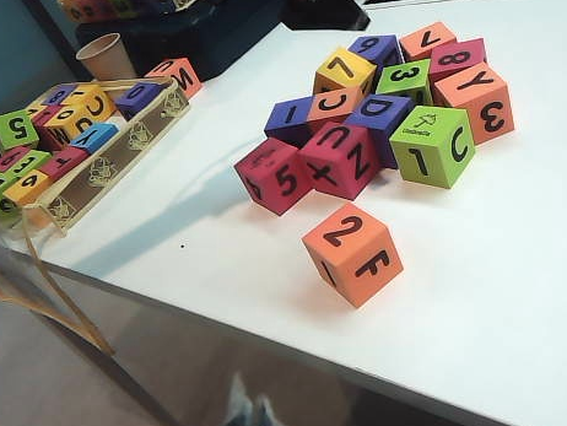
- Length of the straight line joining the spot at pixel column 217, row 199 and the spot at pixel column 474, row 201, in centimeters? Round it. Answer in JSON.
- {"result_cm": 28}
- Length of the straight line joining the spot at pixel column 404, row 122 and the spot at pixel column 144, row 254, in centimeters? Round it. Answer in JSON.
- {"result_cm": 30}
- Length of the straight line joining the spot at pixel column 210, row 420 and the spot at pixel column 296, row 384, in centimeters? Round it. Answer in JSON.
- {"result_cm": 22}
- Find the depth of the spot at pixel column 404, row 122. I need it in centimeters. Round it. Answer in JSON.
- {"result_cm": 50}
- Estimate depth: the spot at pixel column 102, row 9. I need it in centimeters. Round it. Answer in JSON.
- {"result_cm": 98}
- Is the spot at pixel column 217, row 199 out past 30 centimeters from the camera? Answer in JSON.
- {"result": true}
